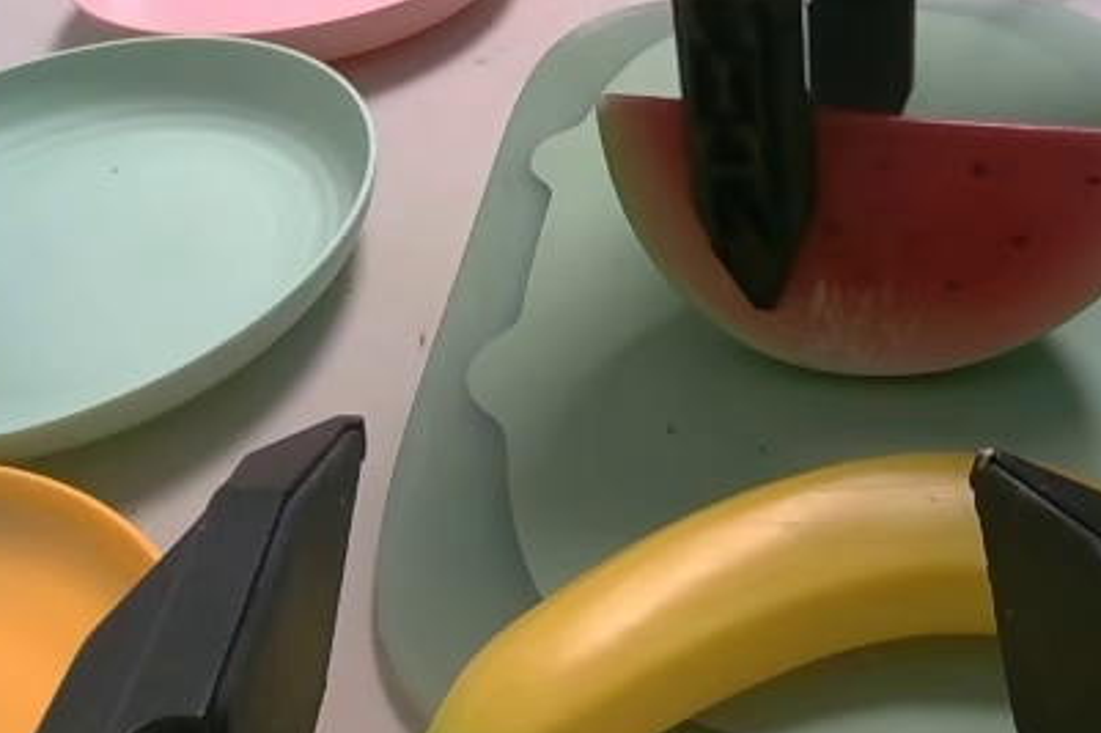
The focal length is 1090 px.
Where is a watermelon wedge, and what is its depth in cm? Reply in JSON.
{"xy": [910, 234], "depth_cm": 24.3}
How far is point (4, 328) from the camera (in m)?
0.317
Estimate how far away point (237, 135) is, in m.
0.374
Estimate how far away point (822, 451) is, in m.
0.259
